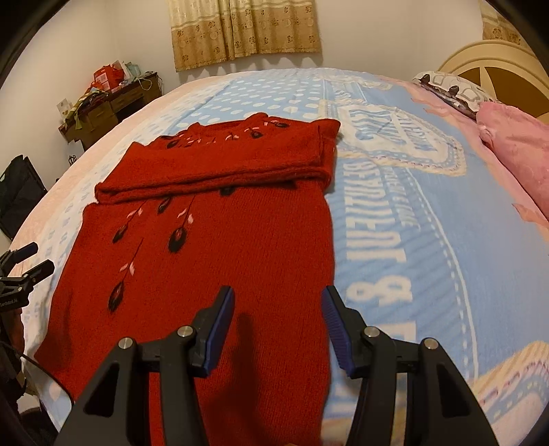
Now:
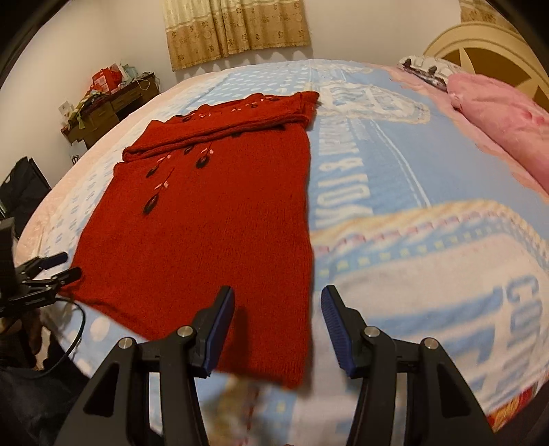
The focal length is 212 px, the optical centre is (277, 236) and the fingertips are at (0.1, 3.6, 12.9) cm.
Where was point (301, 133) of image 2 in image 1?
[319, 200]
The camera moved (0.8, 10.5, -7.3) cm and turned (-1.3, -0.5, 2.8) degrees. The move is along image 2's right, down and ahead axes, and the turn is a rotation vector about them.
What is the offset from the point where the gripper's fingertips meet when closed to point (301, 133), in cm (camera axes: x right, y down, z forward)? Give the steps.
In image 1: (319, 200)
Lens distortion: too large to triangulate
Depth by eye ≈ 26.7 cm
Right of the camera ≈ 3.3 cm
Down from the camera ≈ -14.2 cm
From the fingertips = (right, down, depth) - fingertips = (3.3, -14.2, 26.7) - (0.1, 3.6, 12.9) = (3.2, -17.8, 13.8) cm
Would closing now pinch that exact spot? no
